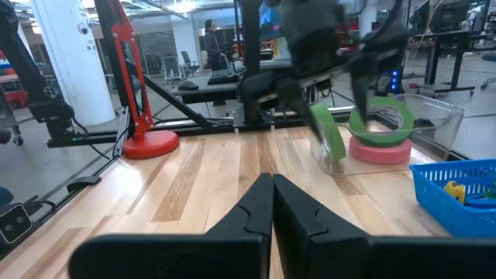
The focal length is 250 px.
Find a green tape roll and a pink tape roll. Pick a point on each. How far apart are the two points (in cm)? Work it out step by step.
Green tape roll: pixel (333, 139), depth ≈ 45.7 cm
Pink tape roll: pixel (391, 155), depth ≈ 48.3 cm
Gap in the image plane ≈ 12.5 cm
Depth gap = 48.3 - 45.7 = 2.6 cm
Distance = √(gap in the image plane² + depth gap²) = √(12.5² + 2.6²) = 12.8 cm
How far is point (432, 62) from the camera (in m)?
4.018
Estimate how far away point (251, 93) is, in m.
0.302
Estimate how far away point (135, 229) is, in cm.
37.6
